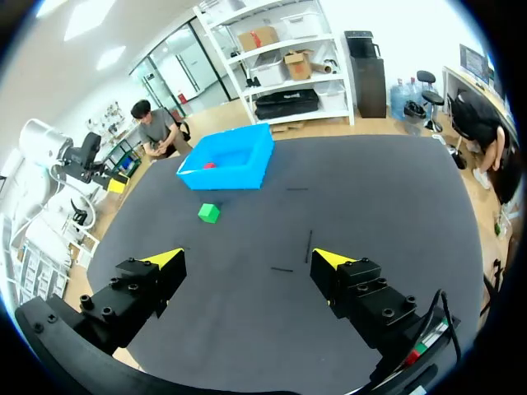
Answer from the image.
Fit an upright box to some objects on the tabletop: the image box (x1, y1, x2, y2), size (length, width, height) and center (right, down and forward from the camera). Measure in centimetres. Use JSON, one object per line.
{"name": "green cube", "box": [198, 203, 220, 224], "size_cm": [3.6, 3.5, 2.8], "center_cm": [-11.5, 3.9, 36.7]}

